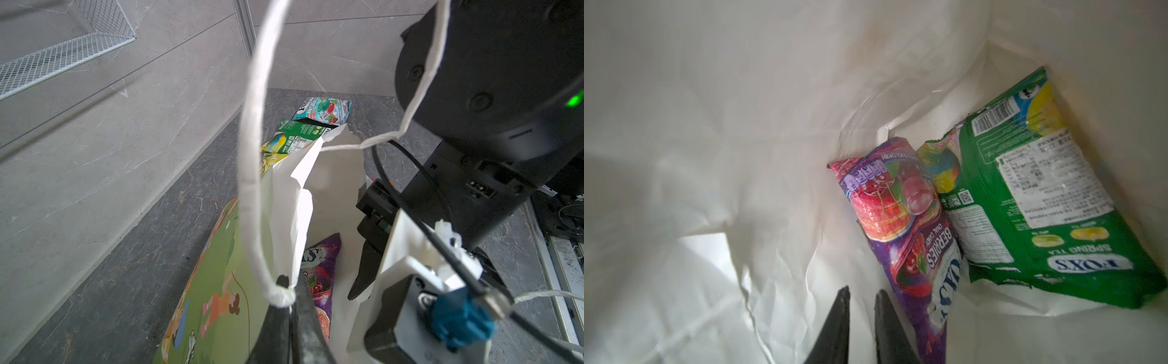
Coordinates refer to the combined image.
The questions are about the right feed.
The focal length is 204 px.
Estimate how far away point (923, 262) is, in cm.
15.5
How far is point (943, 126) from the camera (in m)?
0.218
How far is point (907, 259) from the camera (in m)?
0.148
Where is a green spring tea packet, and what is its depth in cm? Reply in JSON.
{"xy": [1042, 204], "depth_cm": 14.8}
